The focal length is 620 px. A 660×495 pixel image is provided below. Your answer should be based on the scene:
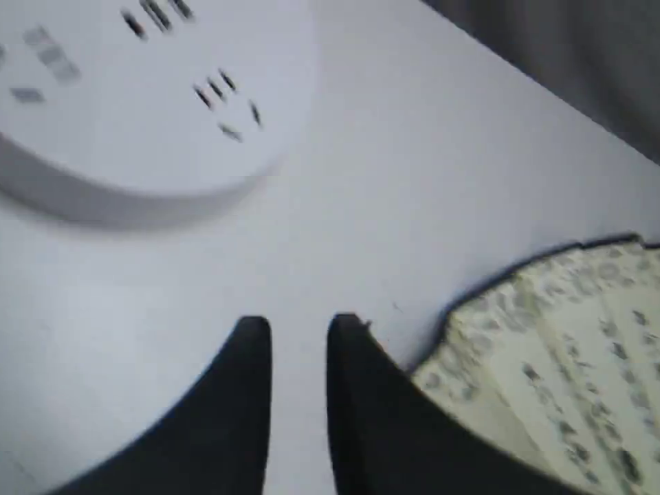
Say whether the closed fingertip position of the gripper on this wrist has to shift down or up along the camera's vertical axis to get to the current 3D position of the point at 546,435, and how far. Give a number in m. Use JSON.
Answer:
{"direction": "down", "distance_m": 0.056}

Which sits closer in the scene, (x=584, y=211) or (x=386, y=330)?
(x=386, y=330)

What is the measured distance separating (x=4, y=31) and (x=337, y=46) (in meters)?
0.152

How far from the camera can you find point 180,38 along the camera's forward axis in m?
0.202

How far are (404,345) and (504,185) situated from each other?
0.109 m

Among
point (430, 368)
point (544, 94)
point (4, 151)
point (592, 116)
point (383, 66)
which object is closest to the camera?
point (4, 151)

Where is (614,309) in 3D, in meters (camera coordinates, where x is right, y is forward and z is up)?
(0.140, 0.319, -0.030)

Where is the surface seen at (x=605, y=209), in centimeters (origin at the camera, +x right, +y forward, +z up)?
(15.0, 35.0, 2.1)

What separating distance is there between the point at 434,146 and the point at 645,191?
0.156 meters

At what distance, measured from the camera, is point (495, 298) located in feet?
0.917

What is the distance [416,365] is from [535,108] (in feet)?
0.569

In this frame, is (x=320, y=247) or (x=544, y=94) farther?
(x=544, y=94)

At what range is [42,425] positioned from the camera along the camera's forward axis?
0.595ft

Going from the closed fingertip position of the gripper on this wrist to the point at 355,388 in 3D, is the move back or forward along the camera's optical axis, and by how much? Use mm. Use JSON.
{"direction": "back", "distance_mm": 34}

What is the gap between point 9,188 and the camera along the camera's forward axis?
19.0 centimetres

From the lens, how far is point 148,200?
0.198 m

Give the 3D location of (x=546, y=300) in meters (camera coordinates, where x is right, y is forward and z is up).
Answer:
(0.100, 0.296, -0.024)

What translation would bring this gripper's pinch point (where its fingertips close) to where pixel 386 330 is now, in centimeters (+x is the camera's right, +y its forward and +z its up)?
(2.8, 12.9, -1.1)

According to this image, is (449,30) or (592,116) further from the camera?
(592,116)

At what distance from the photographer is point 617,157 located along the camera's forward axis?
14.71 inches

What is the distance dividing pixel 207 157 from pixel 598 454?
215mm

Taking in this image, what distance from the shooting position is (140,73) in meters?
0.191

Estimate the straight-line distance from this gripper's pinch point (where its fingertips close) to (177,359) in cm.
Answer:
9.6

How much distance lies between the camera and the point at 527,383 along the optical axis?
0.275 meters

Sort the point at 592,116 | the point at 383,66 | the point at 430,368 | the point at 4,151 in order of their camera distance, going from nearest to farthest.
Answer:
the point at 4,151 < the point at 430,368 < the point at 383,66 < the point at 592,116

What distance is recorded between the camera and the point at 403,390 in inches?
3.49

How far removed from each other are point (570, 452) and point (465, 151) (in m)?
0.142
